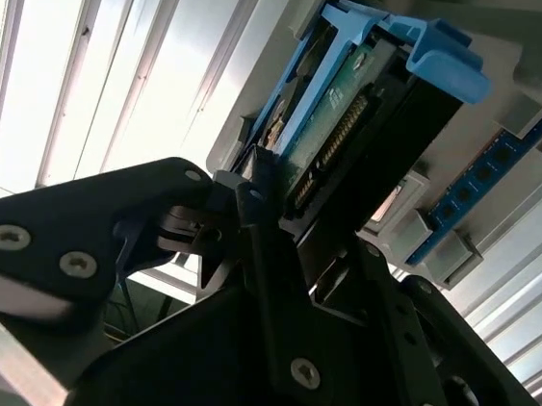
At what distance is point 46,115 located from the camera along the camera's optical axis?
0.846ft

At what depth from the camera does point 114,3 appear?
0.223m

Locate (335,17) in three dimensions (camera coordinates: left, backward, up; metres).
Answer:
(-0.027, -0.160, 0.077)

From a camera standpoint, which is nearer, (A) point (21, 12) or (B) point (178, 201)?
(B) point (178, 201)

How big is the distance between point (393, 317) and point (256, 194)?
0.176 ft

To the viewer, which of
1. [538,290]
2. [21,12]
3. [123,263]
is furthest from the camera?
[538,290]

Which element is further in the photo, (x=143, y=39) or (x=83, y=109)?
(x=83, y=109)

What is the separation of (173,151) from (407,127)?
20.2cm

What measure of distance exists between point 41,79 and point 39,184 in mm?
82

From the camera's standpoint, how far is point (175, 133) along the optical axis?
0.859ft

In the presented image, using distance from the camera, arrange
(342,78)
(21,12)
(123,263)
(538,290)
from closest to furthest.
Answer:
(123,263) < (342,78) < (21,12) < (538,290)

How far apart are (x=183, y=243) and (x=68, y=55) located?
19.8cm

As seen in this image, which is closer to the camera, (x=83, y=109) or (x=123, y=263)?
(x=123, y=263)

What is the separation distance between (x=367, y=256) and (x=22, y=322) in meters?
0.088

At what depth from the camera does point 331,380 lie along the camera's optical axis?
0.218 feet

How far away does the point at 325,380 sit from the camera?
0.215ft

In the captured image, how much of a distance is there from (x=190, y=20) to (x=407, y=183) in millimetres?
171

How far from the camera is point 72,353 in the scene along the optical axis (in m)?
0.062

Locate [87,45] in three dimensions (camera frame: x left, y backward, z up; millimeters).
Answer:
(114, -235, 98)

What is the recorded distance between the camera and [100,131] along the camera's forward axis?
0.263 meters

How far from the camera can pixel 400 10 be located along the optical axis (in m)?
0.214

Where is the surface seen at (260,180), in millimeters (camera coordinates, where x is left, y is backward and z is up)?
(4, -133, 8)

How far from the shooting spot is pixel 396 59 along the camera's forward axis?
0.097 m
